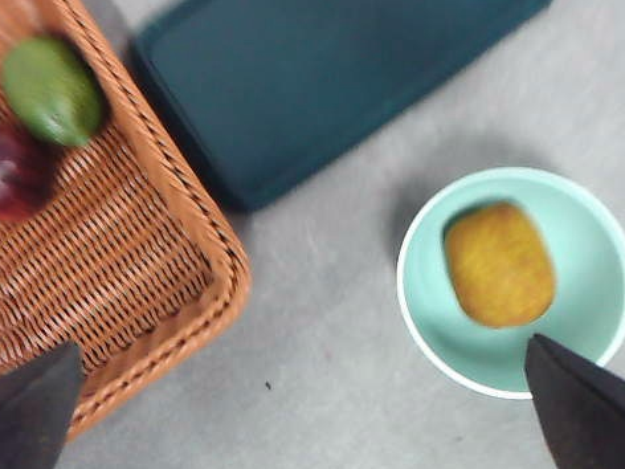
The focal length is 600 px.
The z-distance from the camera to the dark teal rectangular plate at (350, 39) is 16 inches.
Edge to edge, the orange-brown fruit at (498, 265) spans 2 inches.
Comparing the orange-brown fruit at (498, 265) and the brown wicker basket at (123, 276), the smaller distance from the camera belongs to the orange-brown fruit.
The mint-teal bowl at (599, 240) sits 13 inches from the camera.
